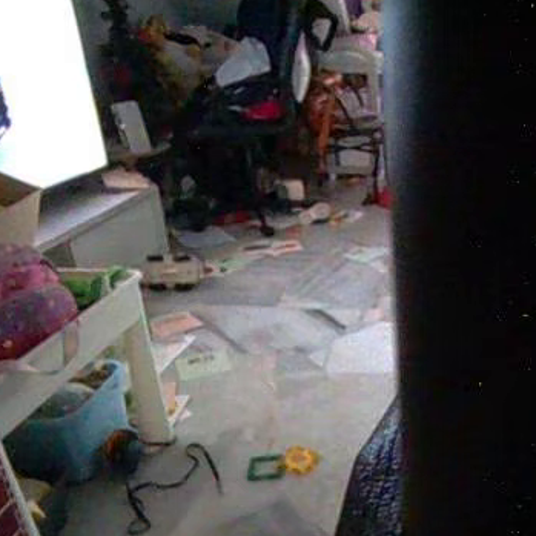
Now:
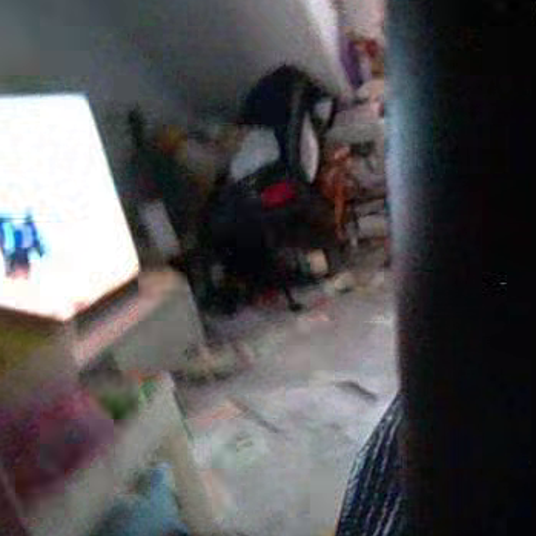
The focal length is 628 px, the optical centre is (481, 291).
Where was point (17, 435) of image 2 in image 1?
out of view
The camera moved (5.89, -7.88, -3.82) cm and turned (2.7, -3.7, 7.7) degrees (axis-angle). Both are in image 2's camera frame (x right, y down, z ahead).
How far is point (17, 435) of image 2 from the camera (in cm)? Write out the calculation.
Match in image 1: out of view, so can't triangulate
Estimated depth ≈ 94.9 cm
